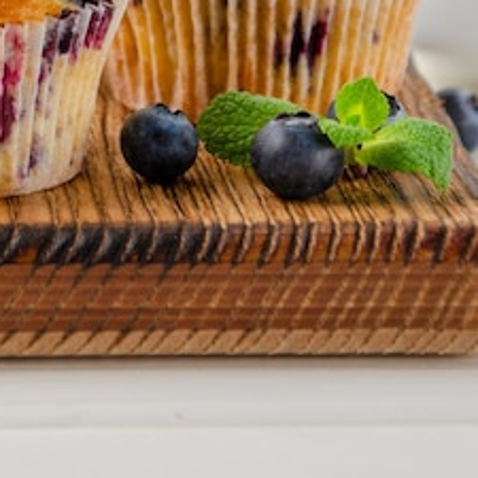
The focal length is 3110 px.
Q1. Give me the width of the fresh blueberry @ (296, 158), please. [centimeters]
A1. It measures about 1.6 cm.

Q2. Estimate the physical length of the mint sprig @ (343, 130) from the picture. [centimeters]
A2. Probably 4.7 cm.

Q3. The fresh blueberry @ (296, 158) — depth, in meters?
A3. I'd estimate 0.561 m.

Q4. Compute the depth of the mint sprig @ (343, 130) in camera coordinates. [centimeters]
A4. Estimated at 56.9 cm.

